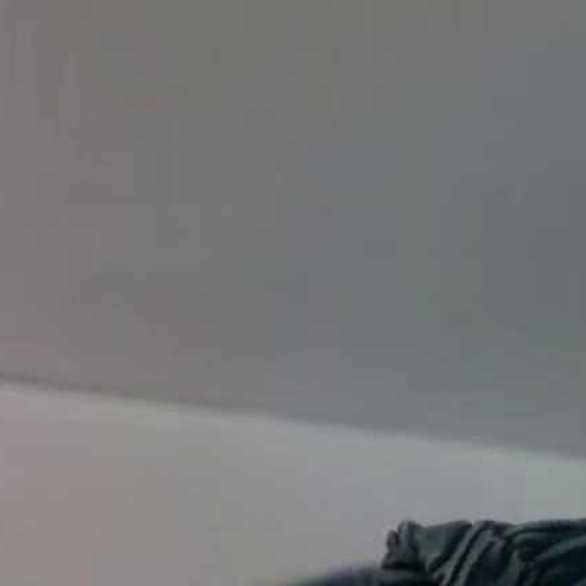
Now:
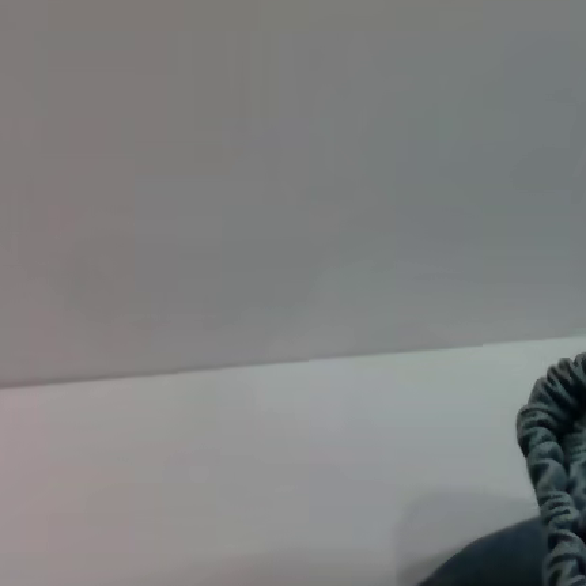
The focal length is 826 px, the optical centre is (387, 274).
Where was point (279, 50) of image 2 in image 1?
[384, 122]
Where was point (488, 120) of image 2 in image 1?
[564, 229]
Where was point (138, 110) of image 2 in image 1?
[237, 150]
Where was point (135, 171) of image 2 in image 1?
[218, 207]
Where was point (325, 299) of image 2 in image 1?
[363, 370]
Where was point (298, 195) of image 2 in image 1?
[365, 261]
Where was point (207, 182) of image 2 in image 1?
[282, 231]
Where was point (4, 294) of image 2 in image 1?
[60, 297]
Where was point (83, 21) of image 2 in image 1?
[212, 57]
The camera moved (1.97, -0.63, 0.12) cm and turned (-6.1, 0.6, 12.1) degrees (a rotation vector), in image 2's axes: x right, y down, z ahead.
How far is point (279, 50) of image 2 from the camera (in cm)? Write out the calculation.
Same point in image 1: (384, 122)
Lens distortion: small
With the camera's turn undone = (384, 122) rotated by (6.1, -0.6, -12.1) degrees = (333, 35)
Disparity in x = 333 − 279 = 54 px
Pixels from centre = 333 − 387 = -54 px
Depth = (focal length × move right − pixels from centre × move ahead) ÷ disparity = (826 × 1.97 − (-54) × 0.12) ÷ 54 = (1627.22 − (-6.48)) ÷ 54 = 1633.7 ÷ 54 = 30.3 cm
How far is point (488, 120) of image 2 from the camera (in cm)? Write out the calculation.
Same point in image 1: (564, 229)
Lens distortion: small
With the camera's turn undone = (564, 229) rotated by (6.1, -0.6, -12.1) degrees = (535, 105)
Disparity in x = 535 − 488 = 47 px
Pixels from centre = 535 − 387 = 148 px
Depth = (focal length × move right − pixels from centre × move ahead) ÷ disparity = (826 × 1.97 − 148 × 0.12) ÷ 47 = (1627.22 − 17.76) ÷ 47 = 1609.46 ÷ 47 = 34.2 cm
